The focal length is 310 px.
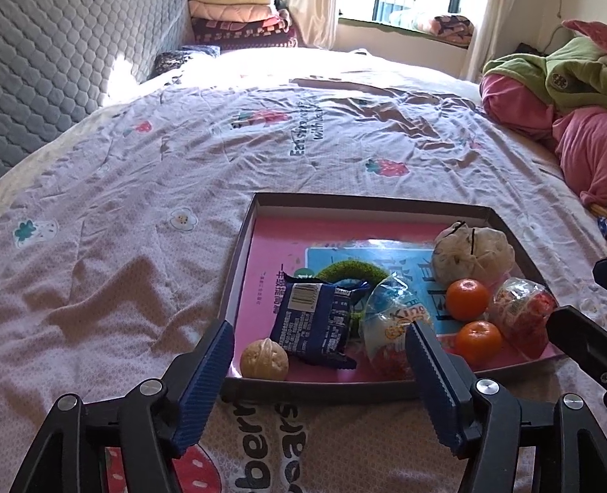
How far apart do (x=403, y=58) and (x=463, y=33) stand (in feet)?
2.236

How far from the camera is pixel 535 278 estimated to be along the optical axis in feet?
0.852

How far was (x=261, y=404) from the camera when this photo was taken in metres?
0.199

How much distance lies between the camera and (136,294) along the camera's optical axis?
0.847ft

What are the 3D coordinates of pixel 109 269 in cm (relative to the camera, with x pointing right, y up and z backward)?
(-19.3, -2.3, -26.8)

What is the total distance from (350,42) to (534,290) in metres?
2.758

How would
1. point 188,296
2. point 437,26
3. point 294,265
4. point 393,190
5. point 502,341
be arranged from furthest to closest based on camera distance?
point 437,26
point 393,190
point 294,265
point 188,296
point 502,341

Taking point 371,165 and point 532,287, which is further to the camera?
point 371,165

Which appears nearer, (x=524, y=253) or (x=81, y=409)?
(x=81, y=409)

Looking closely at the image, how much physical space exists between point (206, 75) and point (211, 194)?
25.37 inches

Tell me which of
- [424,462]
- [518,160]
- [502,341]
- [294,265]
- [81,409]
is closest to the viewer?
[81,409]

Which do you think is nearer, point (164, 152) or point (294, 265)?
point (294, 265)

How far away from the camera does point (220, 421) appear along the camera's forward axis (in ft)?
0.587

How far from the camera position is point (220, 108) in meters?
0.605

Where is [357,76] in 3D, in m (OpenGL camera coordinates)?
(0.182, 0.598, -0.972)

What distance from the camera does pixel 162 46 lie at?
105.9 centimetres

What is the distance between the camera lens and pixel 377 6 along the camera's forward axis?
2.584 m

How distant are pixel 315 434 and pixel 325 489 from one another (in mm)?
40

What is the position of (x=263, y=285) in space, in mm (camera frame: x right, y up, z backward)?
(-36, -35, -282)

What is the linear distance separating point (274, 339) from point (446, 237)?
192mm

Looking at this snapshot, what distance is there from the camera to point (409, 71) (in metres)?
1.197

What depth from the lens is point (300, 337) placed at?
212mm

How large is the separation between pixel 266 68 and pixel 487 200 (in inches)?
33.06
